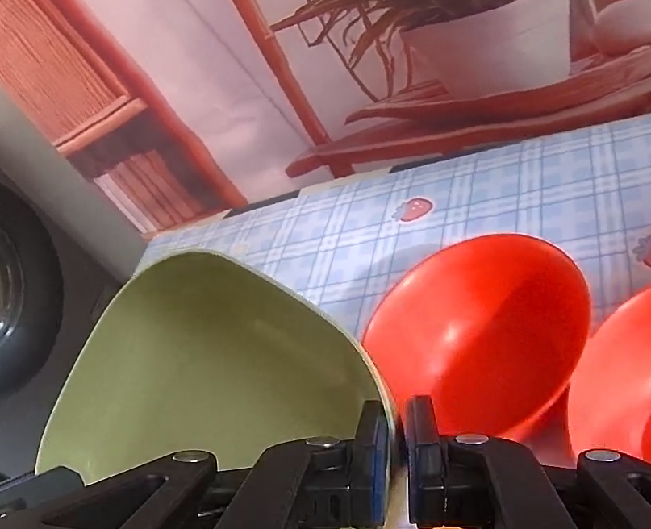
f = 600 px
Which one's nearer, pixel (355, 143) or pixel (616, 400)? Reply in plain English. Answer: Between pixel (616, 400) and pixel (355, 143), the nearer to the camera turns out to be pixel (616, 400).
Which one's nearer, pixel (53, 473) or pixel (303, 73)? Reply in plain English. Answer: Between pixel (303, 73) and pixel (53, 473), the nearer to the camera turns out to be pixel (53, 473).
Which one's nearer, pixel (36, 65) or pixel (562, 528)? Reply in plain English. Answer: Between pixel (562, 528) and pixel (36, 65), the nearer to the camera turns out to be pixel (562, 528).
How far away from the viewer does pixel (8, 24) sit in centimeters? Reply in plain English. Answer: Looking through the camera, pixel (8, 24) is about 53.7 cm away.
